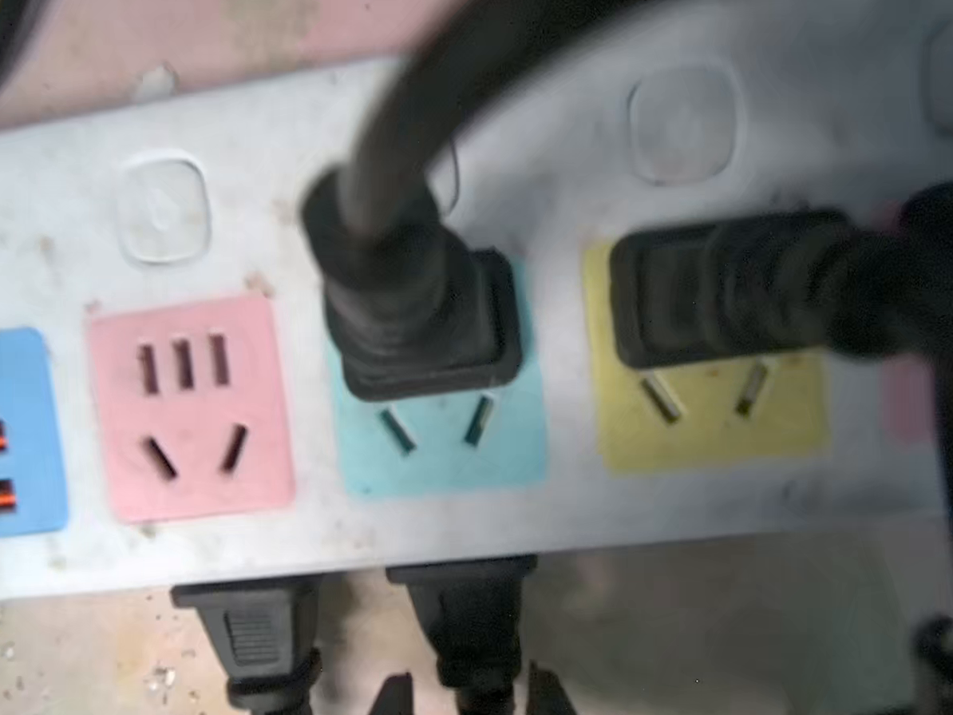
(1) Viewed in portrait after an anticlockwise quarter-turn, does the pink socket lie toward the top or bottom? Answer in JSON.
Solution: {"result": "bottom"}
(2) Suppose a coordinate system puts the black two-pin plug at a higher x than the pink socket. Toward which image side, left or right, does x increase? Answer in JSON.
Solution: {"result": "right"}
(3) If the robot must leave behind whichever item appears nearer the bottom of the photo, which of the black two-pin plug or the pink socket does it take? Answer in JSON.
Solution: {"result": "the pink socket"}
